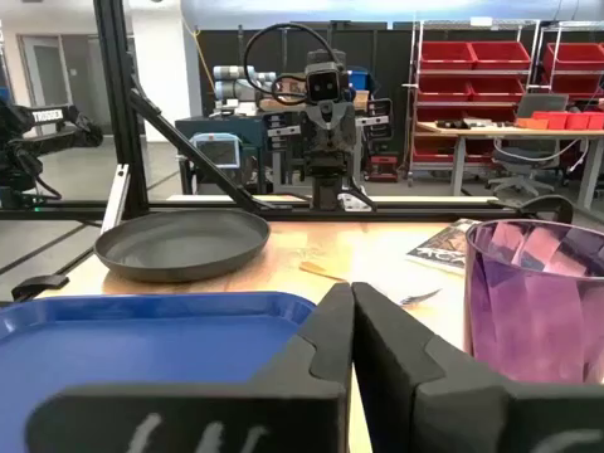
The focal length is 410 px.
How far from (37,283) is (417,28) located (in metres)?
4.56

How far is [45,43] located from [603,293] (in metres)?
5.47

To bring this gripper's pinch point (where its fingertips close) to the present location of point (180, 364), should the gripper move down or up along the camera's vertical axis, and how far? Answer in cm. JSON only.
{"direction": "down", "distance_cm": 10.5}

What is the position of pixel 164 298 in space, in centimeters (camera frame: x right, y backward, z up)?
(-14.9, -44.4, -7.8)

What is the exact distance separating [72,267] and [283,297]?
0.33 metres

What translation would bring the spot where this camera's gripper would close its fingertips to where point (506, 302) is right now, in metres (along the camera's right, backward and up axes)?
(0.087, -0.087, -0.018)

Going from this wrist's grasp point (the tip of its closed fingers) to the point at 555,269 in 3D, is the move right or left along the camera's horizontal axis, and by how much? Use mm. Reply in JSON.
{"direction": "right", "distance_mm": 142}

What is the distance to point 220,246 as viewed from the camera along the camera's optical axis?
62.5 cm

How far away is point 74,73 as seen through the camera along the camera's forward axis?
4.56 m

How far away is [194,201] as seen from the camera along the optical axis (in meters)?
0.82

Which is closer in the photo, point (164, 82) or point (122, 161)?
point (122, 161)

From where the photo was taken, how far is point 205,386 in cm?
3.6

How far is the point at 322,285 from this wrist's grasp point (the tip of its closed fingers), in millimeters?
410

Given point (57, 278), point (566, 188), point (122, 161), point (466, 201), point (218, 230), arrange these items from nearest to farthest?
point (57, 278) < point (218, 230) < point (122, 161) < point (466, 201) < point (566, 188)

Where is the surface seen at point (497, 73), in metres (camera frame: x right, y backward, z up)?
(1.941, -4.011, 1.515)

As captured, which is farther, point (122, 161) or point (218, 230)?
point (122, 161)

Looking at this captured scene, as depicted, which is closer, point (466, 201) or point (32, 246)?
point (466, 201)

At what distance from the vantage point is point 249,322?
43.1cm

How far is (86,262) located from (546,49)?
184.92 inches

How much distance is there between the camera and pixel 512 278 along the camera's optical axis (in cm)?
19.1

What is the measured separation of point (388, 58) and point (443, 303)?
4.40 meters

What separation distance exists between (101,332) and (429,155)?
14.128 ft

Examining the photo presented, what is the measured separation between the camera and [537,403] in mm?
35

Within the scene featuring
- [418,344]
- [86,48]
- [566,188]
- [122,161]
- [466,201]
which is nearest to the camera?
[418,344]

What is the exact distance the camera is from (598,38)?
3.97 meters

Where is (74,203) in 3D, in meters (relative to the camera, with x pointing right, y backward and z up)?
(-0.453, -0.819, 0.046)

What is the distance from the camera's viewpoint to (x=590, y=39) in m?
3.98
